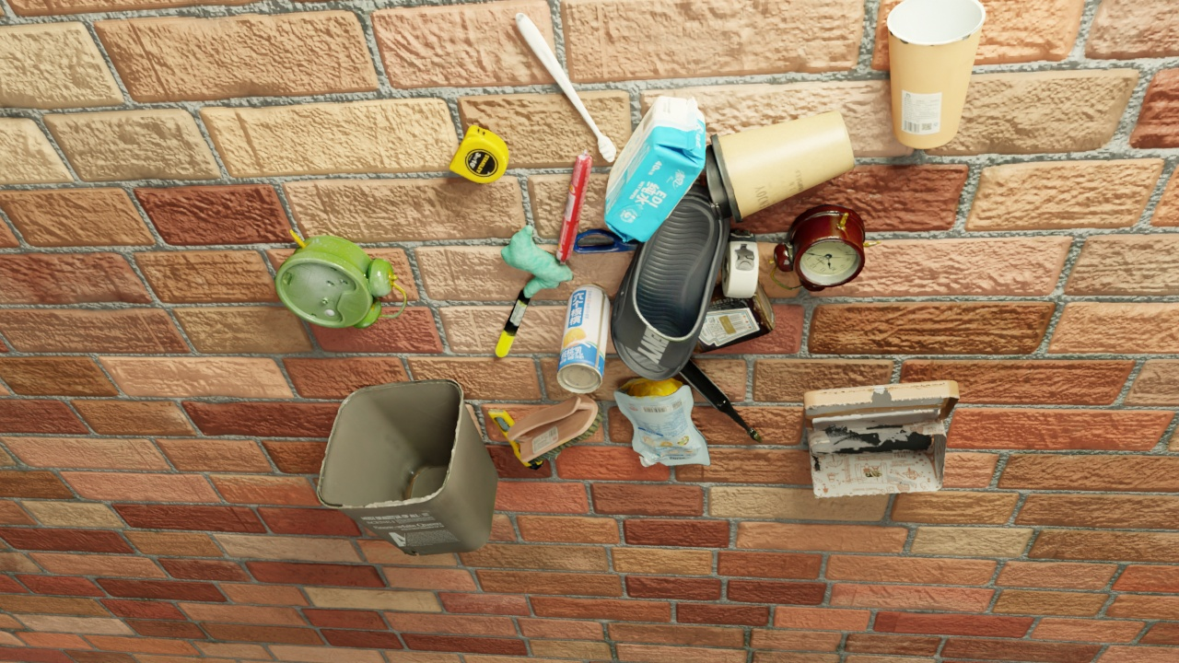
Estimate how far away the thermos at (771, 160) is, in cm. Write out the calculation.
Edge pixels: (707, 183), (853, 152)
Actual span parallel to the image plane ≈ 14.9 cm
Span in the image = √((853 - 707)² + (183 - 152)²) = 149 px
Focal length ≈ 850 px
Depth = focal length · actual span / span in the image = 850 · 14.9 / 149 = 85.0 cm
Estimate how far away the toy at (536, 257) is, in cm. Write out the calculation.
Edge pixels: (515, 232), (556, 287)
Actual span parallel to the image plane ≈ 8.1 cm
Span in the image = √((556 - 515)² + (287 - 232)²) = 69 px
Depth = focal length · actual span / span in the image = 850 · 8.1 / 69 = 99.8 cm
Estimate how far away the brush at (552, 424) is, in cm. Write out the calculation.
Edge pixels: (510, 441), (593, 398)
Actual span parallel to the image plane ≈ 13.3 cm
Span in the image = √((593 - 510)² + (441 - 398)²) = 93 px
Depth = focal length · actual span / span in the image = 850 · 13.3 / 93 = 121.6 cm
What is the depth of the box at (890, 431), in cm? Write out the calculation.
Edge pixels: (804, 399), (958, 399)
Actual span parallel to the image plane ≈ 20.2 cm
Span in the image = 958 - 804 = 154 px
Depth = focal length · actual span / span in the image = 850 · 20.2 / 154 = 111.5 cm
